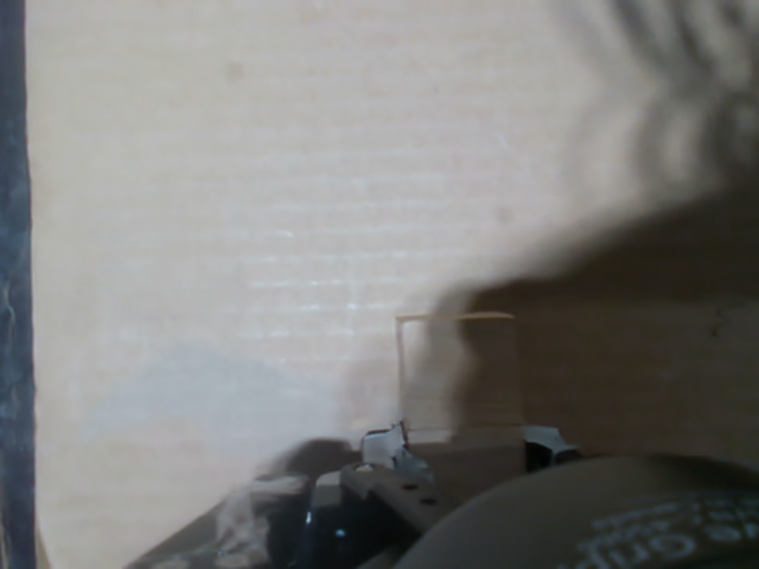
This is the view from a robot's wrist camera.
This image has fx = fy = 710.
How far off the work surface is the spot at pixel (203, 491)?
0.0 cm

